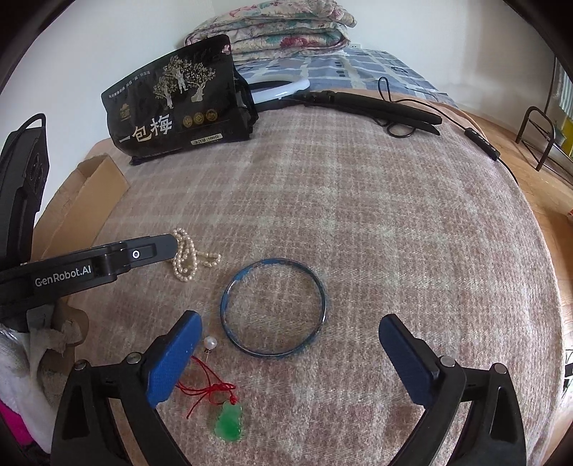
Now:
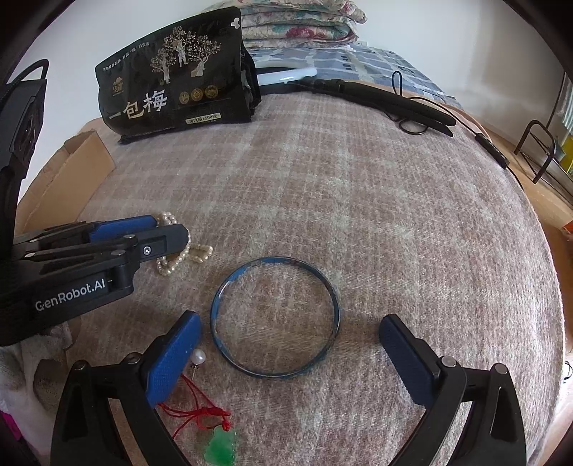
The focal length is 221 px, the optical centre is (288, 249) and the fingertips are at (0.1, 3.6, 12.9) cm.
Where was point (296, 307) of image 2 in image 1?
[290, 298]
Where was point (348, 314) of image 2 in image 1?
[334, 303]
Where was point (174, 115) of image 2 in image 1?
[180, 137]
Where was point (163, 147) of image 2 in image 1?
[172, 168]
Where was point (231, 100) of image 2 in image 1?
[229, 121]
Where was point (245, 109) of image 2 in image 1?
[243, 128]
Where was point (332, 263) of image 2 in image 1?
[320, 261]
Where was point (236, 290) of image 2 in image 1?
[241, 287]
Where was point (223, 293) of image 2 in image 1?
[230, 290]
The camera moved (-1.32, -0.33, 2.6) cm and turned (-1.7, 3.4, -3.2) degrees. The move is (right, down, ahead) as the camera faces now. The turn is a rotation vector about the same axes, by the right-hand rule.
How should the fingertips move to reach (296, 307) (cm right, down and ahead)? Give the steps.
Match in image 1: (290, 298)
Lens distortion: small
Corrected for the turn = (290, 298) rotated by (1.7, -3.4, 3.2) degrees = (274, 291)
Shift in x = 274 - 296 = -22 px
Pixels from centre = 274 - 288 = -14 px
Depth = (focal length * move right - pixels from centre * move ahead) / shift = (221 * (-1.32) - (-14) * 2.6) / (-22) = (-291.72 - (-36.4)) / (-22) = -255.32 / (-22) = 11.6 cm
Right of the camera = (x - centre x) * depth / focal length = (296 - 288) * 11.6 / 221 = 0.4 cm
Down from the camera = (y - centre y) * depth / focal length = (307 - 249) * 11.6 / 221 = 3.0 cm
From the fingertips = (right, down, depth) - fingertips = (0.4, 3.0, 11.6) - (0.1, 3.6, 12.9) = (0.3, -0.6, -1.3) cm
Between the fingers? yes
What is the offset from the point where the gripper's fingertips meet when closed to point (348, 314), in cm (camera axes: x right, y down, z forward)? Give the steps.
Match in image 1: (334, 303)
Lens distortion: small
Corrected for the turn = (334, 303) rotated by (1.7, -3.4, 3.2) degrees = (317, 298)
Shift in x = 317 - 348 = -31 px
Pixels from centre = 317 - 288 = 29 px
Depth = (focal length * move right - pixels from centre * move ahead) / shift = (221 * (-1.32) - 29 * 2.6) / (-31) = (-291.72 - 75.4) / (-31) = -367.12 / (-31) = 11.8 cm
Right of the camera ≈ 3.4 cm
Down from the camera ≈ 3.7 cm
From the fingertips = (right, down, depth) - fingertips = (3.4, 3.7, 11.8) - (0.1, 3.6, 12.9) = (3.3, 0.1, -1.1) cm
Between the fingers? maybe
